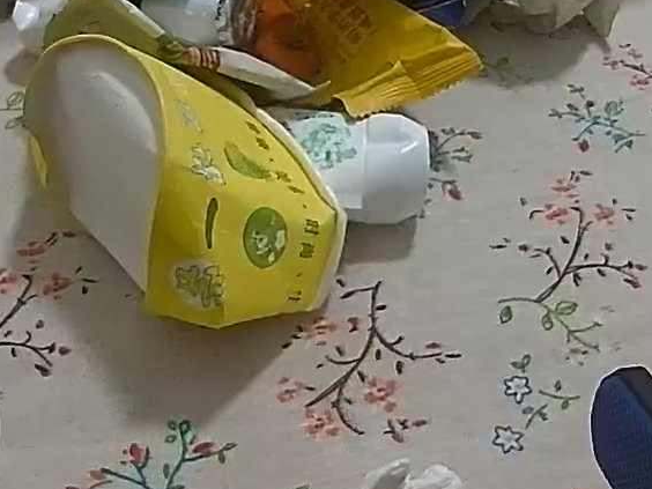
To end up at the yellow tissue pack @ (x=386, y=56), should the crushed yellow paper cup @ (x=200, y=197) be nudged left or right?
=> Right
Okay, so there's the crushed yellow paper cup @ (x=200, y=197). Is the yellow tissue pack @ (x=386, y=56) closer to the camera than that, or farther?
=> Farther
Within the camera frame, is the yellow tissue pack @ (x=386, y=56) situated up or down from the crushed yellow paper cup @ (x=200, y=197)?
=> Up
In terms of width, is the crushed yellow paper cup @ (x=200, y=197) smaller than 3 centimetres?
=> No
